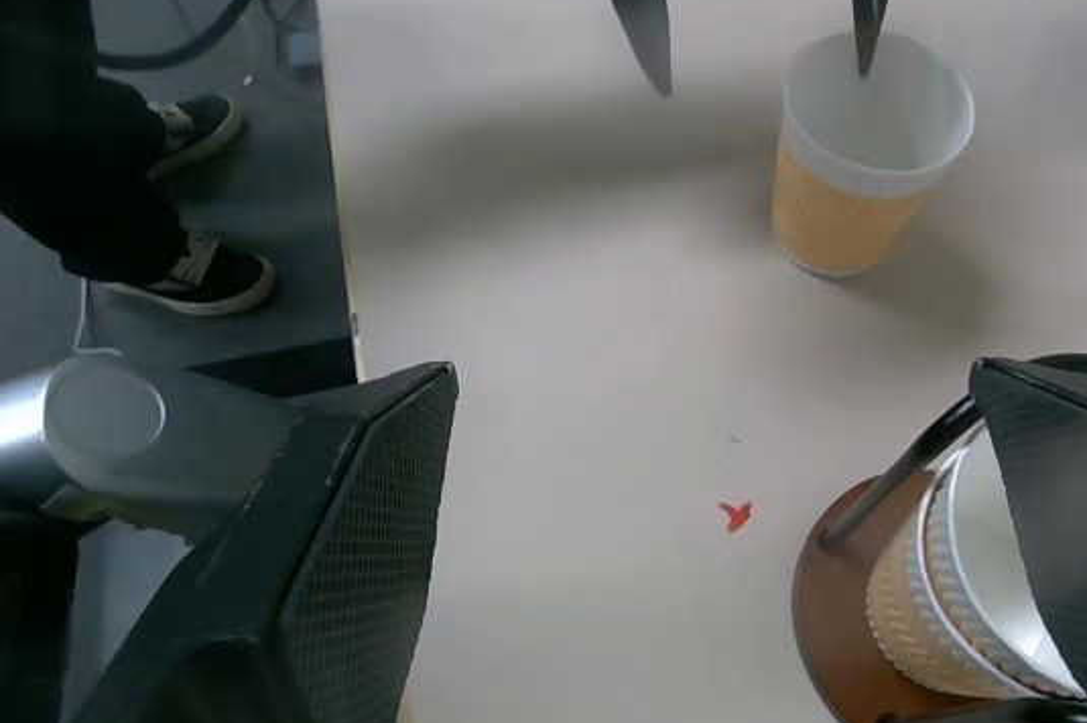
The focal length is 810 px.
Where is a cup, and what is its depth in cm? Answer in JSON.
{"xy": [868, 145], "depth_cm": 33.7}
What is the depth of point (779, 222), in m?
0.357
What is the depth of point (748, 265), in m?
0.365
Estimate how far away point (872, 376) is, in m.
0.342
